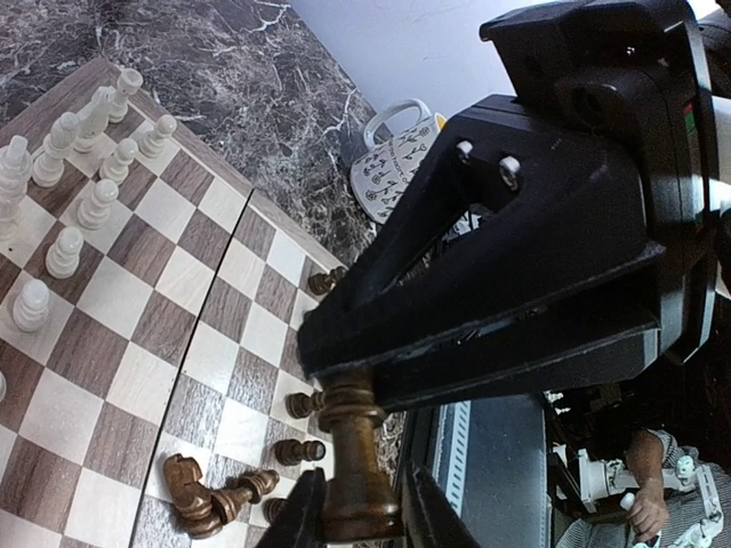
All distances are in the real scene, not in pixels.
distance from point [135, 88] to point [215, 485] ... 0.21 m
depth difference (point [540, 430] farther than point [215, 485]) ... 0.54 m
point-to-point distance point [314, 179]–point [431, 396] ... 0.32 m
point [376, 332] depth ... 0.08 m
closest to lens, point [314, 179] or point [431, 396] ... point [431, 396]
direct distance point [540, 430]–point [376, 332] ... 0.78 m
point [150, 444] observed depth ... 0.14 m
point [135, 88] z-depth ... 0.17 m
